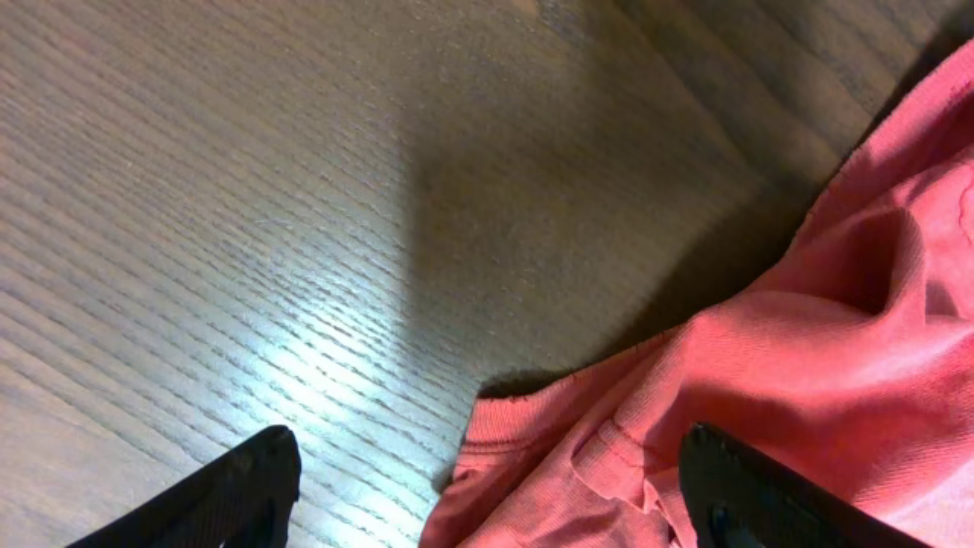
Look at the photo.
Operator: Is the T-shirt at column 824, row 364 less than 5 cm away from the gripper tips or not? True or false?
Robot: false
